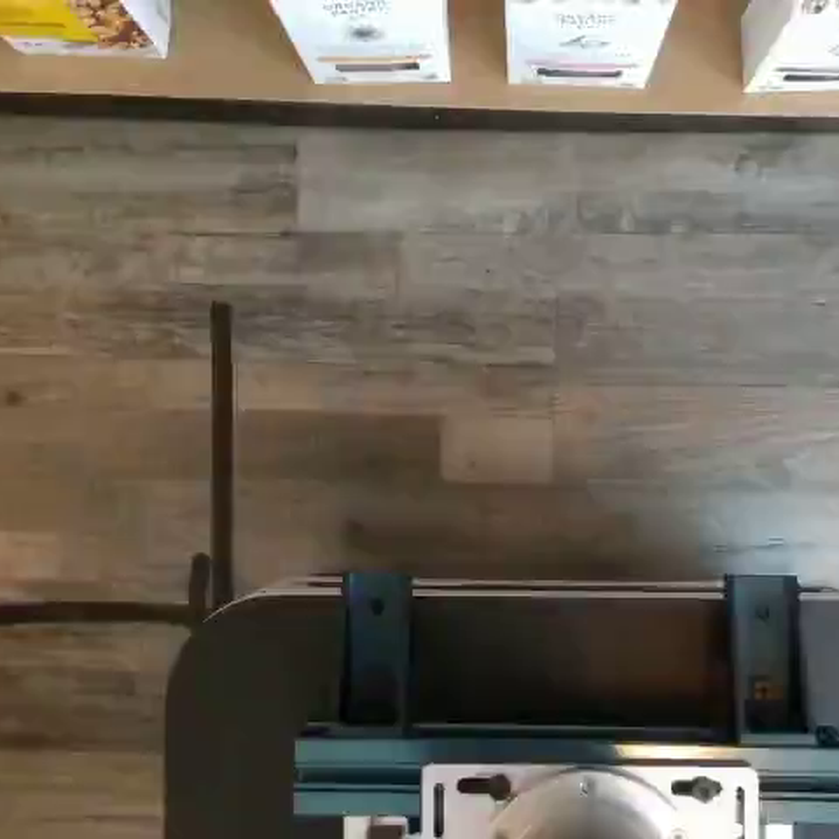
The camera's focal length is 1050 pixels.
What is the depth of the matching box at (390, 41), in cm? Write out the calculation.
Physical span ~ 12.0 cm
Opposite edges: (294, 41), (448, 41)
Span in pixels = 448 - 294 = 154 px
Distance from the camera = focal length * physical span / span in pixels = 1050 * 12.0 / 154 = 81.8 cm
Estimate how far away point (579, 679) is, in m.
0.66
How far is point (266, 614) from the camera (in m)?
0.66
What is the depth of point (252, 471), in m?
1.00
